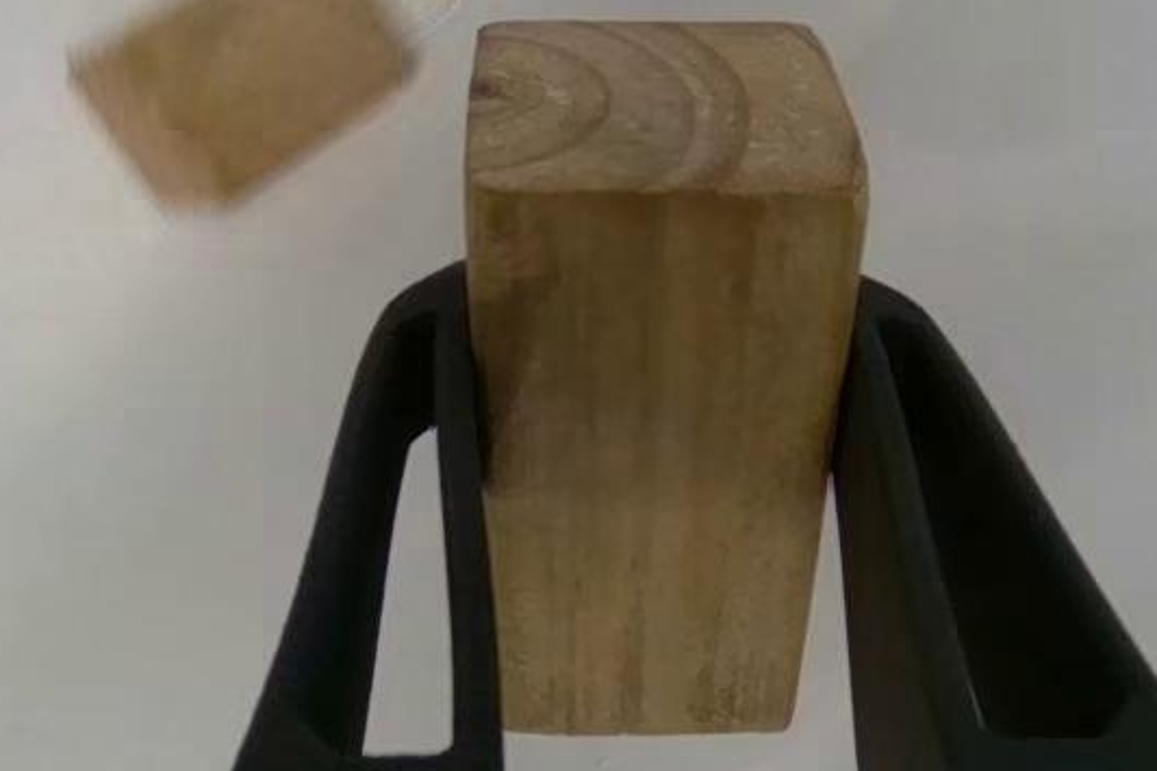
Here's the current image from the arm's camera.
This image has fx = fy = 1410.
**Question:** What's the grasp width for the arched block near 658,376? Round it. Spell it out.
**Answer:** three centimetres

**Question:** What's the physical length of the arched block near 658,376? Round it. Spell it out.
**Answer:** six centimetres

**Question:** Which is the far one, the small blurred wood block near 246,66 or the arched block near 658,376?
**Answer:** the small blurred wood block

